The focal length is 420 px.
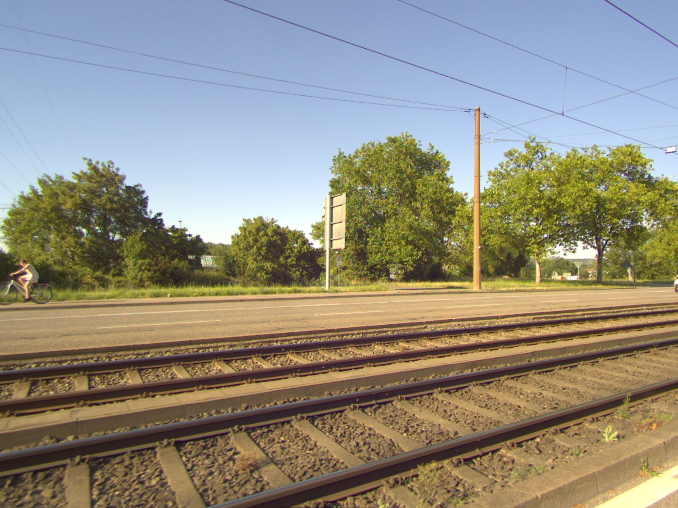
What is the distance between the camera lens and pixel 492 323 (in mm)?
10854

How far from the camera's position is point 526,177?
3591 centimetres

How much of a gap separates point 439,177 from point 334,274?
1438cm

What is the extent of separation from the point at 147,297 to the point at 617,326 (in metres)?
16.0

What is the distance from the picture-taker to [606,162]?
4133 centimetres

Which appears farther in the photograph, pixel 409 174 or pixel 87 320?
pixel 409 174

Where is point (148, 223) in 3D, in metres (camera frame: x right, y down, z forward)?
(-14.37, -2.18, 30.84)

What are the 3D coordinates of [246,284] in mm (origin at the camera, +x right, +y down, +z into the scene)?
(-6154, 1926, 27491)

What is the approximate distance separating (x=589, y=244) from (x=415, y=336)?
4968 cm

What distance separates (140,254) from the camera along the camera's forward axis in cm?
2487

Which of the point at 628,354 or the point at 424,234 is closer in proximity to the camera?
the point at 628,354

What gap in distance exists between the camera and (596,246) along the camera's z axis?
44.1 m

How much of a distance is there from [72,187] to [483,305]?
26.0 meters

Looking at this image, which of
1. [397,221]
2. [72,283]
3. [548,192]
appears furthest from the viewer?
[397,221]

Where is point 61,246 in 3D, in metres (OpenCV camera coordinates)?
(-16.22, -0.44, 23.78)

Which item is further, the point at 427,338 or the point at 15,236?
the point at 15,236

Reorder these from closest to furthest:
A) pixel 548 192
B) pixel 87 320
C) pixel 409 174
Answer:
pixel 87 320 → pixel 548 192 → pixel 409 174

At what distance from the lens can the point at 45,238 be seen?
2640 cm

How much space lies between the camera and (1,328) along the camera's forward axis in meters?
9.31

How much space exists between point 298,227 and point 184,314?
4244 cm

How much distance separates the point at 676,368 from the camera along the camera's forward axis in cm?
694

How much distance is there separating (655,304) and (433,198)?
27.3 meters

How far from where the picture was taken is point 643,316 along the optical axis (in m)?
14.0
